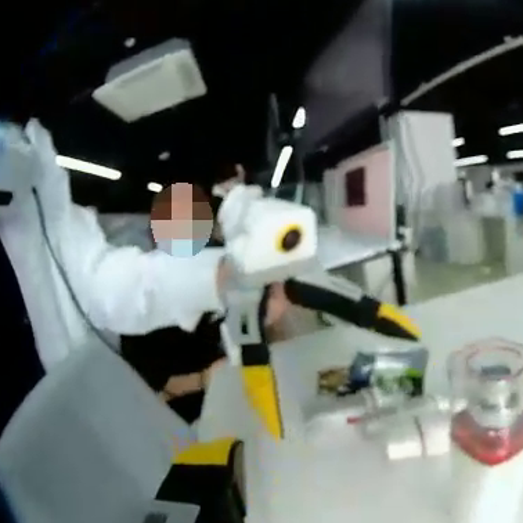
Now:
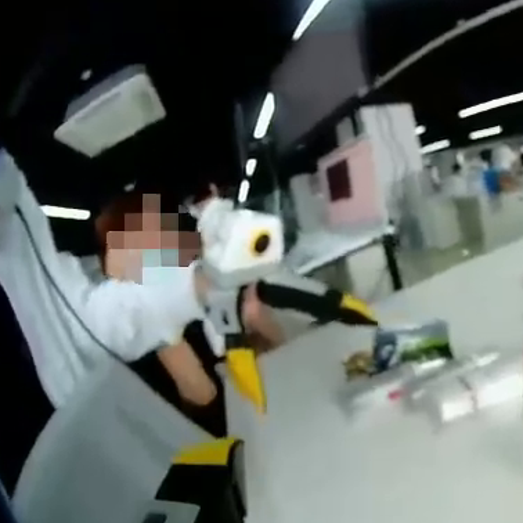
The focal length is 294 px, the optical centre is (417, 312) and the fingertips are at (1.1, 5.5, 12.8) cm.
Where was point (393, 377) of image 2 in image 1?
[356, 402]
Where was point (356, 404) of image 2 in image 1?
[315, 423]
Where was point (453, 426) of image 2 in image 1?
[401, 467]
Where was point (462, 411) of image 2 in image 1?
[411, 454]
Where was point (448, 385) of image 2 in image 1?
[403, 424]
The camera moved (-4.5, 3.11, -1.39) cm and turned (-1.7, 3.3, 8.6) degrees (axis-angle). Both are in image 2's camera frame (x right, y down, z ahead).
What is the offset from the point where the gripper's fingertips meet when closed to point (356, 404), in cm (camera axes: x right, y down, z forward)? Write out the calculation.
Same point in image 1: (315, 423)
Lens distortion: too large to triangulate
Depth by eye ≈ 32.5 cm
Right of the camera ≈ -7.1 cm
Down from the camera ≈ 10.7 cm
Offset = (right, down, depth) - fingertips = (-7.1, 10.7, 32.5) - (1.1, 5.5, 12.8) = (-8.2, 5.2, 19.7) cm
Between the fingers? no
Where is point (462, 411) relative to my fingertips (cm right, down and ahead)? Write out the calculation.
Same point in image 1: (411, 454)
Lens distortion: large, but it has little effect on this depth
Without the rotation = (411, 454) rotated by (1.7, -3.3, -8.6) degrees = (415, 444)
Parallax in x = 415 - 462 = -47 px
Pixels from centre = 415 - 417 = -2 px
Depth = (focal length × move right - pixels from centre × move ahead) / parallax = (294 × (-4.5) - (-2) × (-1.39)) / (-47) = (-1323 - 2.78) / (-47) = -1325.78 / (-47) = 28.2 cm
Right of the camera ≈ 4.5 cm
Down from the camera ≈ 9.9 cm
Offset = (right, down, depth) - fingertips = (4.5, 9.9, 28.2) - (1.1, 5.5, 12.8) = (3.4, 4.4, 15.4) cm
Between the fingers? no
